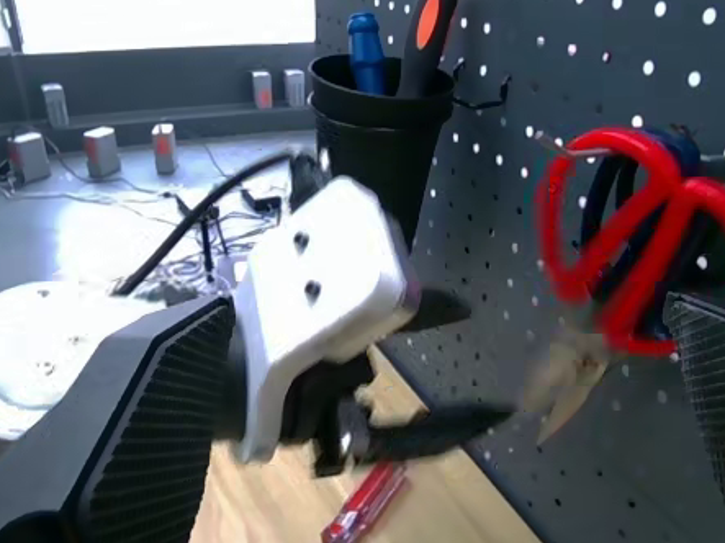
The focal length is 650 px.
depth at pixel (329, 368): 224 millimeters.
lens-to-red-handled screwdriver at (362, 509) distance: 424 millimeters.
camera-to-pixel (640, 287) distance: 235 millimeters.
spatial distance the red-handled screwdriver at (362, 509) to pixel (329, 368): 235 millimeters.
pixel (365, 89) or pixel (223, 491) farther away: Pixel (223, 491).
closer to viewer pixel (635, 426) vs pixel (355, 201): Pixel (355, 201).
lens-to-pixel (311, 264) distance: 198 millimeters.
